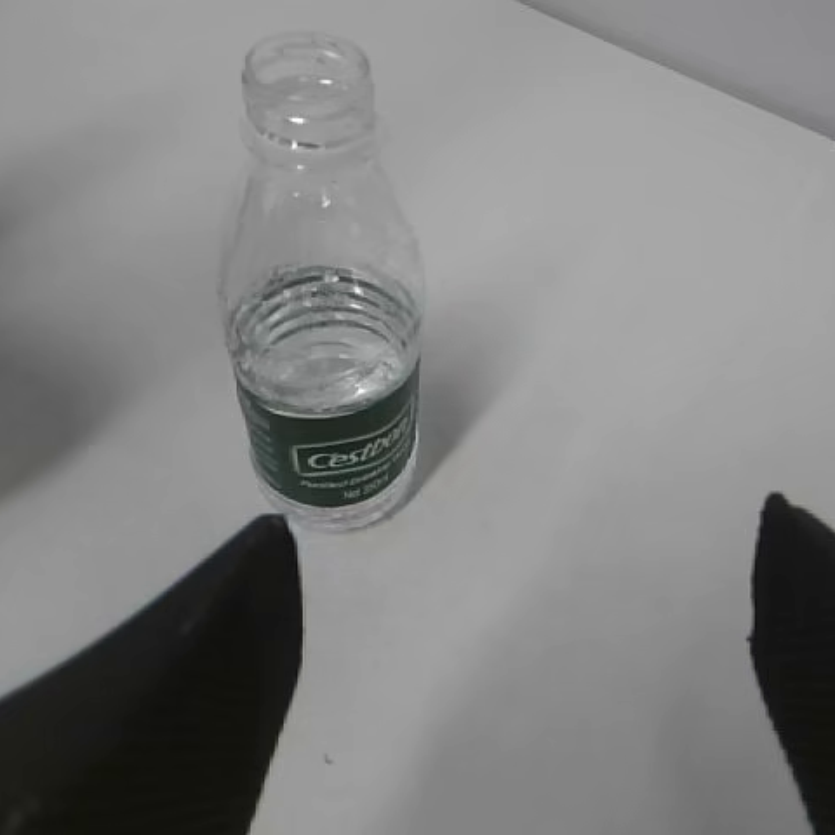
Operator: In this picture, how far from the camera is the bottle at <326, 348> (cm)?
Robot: Close to 23.7 cm.
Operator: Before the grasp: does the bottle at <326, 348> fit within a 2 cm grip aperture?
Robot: No.
